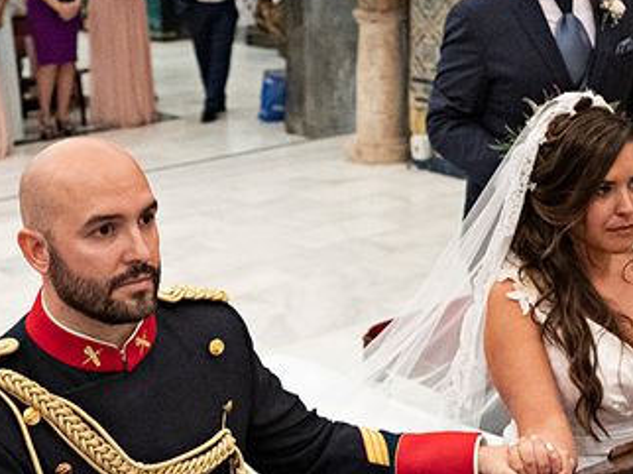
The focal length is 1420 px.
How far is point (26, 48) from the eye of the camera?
1118 centimetres

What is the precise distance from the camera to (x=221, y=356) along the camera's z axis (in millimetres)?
2136

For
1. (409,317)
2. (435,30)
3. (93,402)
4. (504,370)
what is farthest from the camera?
(435,30)

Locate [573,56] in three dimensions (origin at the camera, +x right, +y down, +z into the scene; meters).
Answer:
(0.70, -0.49, 3.92)

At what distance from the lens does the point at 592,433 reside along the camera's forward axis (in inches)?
108

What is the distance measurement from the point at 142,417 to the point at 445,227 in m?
5.71

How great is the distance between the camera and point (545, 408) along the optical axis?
262cm

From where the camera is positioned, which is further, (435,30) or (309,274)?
(435,30)

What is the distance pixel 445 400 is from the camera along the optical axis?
10.7 feet

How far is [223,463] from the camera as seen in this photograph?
81.1 inches

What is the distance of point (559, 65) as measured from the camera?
388 cm

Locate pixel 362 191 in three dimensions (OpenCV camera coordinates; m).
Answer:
(0.28, -0.27, 8.50)

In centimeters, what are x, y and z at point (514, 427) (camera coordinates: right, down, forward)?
(39, 38, 280)

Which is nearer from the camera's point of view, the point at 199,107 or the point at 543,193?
the point at 543,193

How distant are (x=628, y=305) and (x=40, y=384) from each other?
4.24 ft

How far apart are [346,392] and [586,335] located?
1.23 metres

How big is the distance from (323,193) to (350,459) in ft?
20.6

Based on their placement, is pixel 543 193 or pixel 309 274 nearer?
pixel 543 193

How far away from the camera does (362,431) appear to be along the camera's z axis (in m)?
2.29

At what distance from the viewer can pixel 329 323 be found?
6.13 m

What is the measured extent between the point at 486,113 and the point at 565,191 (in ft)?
4.17

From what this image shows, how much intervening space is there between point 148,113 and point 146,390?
9053 mm

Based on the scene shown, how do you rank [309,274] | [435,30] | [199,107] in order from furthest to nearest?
[199,107]
[435,30]
[309,274]
